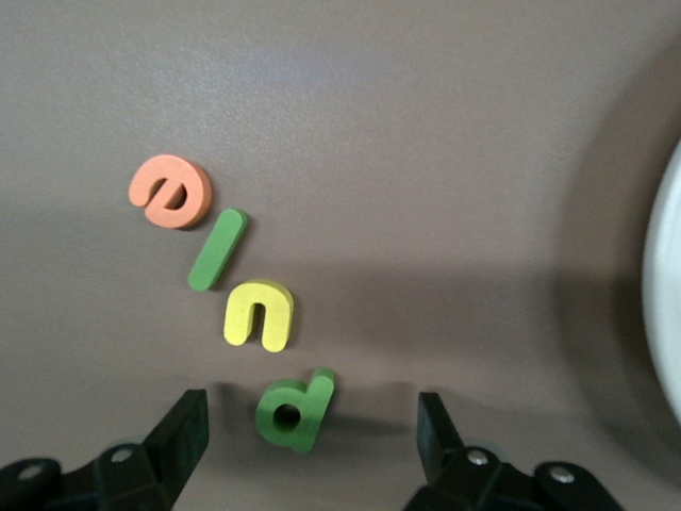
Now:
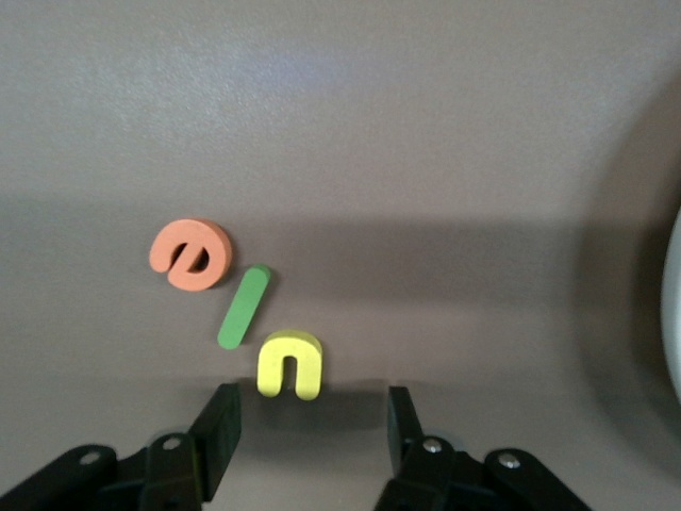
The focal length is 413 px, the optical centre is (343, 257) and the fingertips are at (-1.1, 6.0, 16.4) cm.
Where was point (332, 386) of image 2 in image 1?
[304, 344]
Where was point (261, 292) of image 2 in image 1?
[234, 234]
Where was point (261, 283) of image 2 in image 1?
[235, 225]
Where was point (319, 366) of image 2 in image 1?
[288, 316]
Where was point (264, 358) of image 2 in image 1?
[232, 303]
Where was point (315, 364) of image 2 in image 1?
[284, 314]
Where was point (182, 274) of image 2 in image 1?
[159, 209]
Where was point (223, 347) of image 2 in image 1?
[193, 290]
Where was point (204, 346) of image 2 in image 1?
[175, 292]
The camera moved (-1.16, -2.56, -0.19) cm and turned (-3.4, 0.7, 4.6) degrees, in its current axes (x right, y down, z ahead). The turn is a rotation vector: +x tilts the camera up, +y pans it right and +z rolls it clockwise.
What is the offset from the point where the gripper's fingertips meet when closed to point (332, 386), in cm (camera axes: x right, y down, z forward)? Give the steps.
Same point in image 1: (304, 344)
Lens distortion: small
With the camera's turn undone = (304, 344) rotated by (3.4, -0.7, -4.6) degrees = (305, 322)
Shift in y = 322 - 386 = -64 px
Pixels from centre = 322 - 257 = 65 px
Depth = (focal length · move down - pixels from centre · move ahead) / shift = (413 · (-2.56) - 65 · (-0.19)) / (-64) = (-1057.28 - (-12.35)) / (-64) = -1044.93 / (-64) = 16.3 cm
Right of the camera = (x - centre x) · depth / focal length = (332 - 343) · 16.3 / 413 = -0.4 cm
Down from the camera = (y - centre y) · depth / focal length = (386 - 257) · 16.3 / 413 = 5.1 cm
Offset = (right, down, depth) - fingertips = (-0.4, 5.1, 16.3) - (-1.1, 6.0, 16.4) = (0.7, -0.9, -0.1) cm
Would the fingertips close on that exact spot? yes
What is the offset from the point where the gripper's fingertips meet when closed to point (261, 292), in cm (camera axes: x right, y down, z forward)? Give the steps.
Same point in image 1: (234, 234)
Lens distortion: small
With the camera's turn undone = (234, 234) rotated by (3.4, -0.7, -4.6) degrees = (226, 218)
Shift in y = 218 - 292 = -74 px
Pixels from centre = 218 - 257 = -39 px
Depth = (focal length · move down - pixels from centre · move ahead) / shift = (413 · (-2.56) - (-39) · (-0.19)) / (-74) = (-1057.28 - 7.41) / (-74) = -1064.69 / (-74) = 14.4 cm
Right of the camera = (x - centre x) · depth / focal length = (261 - 343) · 14.4 / 413 = -2.9 cm
Down from the camera = (y - centre y) · depth / focal length = (292 - 257) · 14.4 / 413 = 1.2 cm
Offset = (right, down, depth) - fingertips = (-2.9, 1.2, 14.4) - (-1.1, 6.0, 16.4) = (-1.8, -4.8, -2.0) cm
Would the fingertips close on that exact spot? no
